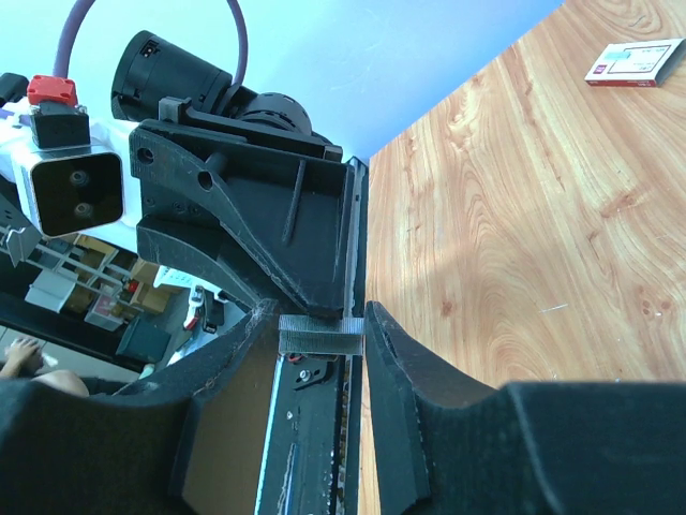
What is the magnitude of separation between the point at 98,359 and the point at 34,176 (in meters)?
3.946

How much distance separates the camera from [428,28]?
565 millimetres

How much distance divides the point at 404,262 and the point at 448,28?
331 millimetres

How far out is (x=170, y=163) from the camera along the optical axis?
0.180 meters

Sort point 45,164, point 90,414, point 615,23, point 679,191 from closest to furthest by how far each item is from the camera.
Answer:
point 90,414 → point 45,164 → point 679,191 → point 615,23

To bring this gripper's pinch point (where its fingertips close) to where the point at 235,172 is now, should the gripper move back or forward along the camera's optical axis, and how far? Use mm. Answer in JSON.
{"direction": "forward", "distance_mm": 40}

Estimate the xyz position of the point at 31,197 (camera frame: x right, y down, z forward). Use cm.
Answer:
(-14.1, -2.6, 18.8)

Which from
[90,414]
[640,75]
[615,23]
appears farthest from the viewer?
[615,23]

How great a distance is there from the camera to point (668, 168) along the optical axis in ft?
1.014

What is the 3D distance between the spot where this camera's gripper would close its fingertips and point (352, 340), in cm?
1.6

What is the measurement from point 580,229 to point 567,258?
2.7cm

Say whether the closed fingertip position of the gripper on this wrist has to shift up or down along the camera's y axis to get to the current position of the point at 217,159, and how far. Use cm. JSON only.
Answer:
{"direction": "up", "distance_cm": 6.1}

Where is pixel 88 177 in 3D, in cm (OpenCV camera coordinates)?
(-12.1, -3.7, 19.9)

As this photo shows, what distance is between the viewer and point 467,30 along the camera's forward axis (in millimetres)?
561

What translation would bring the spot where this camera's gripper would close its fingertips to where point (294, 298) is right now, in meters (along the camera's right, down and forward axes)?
(-0.010, -0.004, 0.002)

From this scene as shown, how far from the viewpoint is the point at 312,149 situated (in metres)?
0.203

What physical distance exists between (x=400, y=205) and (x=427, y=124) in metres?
0.143

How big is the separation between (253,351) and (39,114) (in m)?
0.165

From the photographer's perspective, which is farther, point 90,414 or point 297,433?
point 297,433

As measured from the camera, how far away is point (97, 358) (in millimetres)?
3505

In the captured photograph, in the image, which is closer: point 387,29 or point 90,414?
point 90,414

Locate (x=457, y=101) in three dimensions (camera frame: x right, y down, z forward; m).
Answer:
(0.164, -0.214, 0.580)

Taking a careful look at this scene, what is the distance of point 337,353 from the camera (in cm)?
15.3

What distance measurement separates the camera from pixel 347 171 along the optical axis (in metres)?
0.193

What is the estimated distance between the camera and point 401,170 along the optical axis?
23.77 inches

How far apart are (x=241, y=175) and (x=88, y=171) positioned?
76 mm

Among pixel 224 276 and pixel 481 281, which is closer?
pixel 224 276
